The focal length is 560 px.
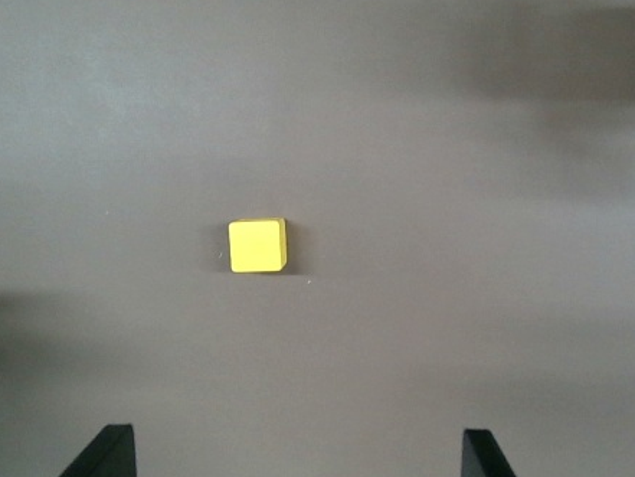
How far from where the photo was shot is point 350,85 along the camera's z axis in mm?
575

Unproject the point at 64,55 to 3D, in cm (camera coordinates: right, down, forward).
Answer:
(-26.5, -19.2, 59.2)

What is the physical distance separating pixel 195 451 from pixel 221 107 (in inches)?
15.00

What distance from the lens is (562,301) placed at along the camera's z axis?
0.584 metres

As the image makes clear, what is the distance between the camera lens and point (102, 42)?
0.588 metres

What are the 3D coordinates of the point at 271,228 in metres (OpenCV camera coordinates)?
(-0.044, -0.010, 0.544)

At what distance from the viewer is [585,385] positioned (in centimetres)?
59.1

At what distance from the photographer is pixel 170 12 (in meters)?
0.580

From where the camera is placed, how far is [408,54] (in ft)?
1.862

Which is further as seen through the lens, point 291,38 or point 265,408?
point 265,408

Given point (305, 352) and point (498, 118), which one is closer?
point (498, 118)

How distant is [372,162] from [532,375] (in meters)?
0.288

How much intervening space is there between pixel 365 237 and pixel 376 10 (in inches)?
9.14

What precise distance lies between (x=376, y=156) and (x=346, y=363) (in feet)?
0.741

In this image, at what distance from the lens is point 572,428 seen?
1.959ft

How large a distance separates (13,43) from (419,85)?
427 mm

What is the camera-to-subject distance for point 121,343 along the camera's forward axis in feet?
2.040

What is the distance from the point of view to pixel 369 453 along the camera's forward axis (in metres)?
0.616

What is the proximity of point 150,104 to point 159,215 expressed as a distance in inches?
4.60

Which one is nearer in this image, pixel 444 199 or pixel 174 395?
pixel 444 199

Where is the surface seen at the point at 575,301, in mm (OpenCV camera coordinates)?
(276, 68, 583)
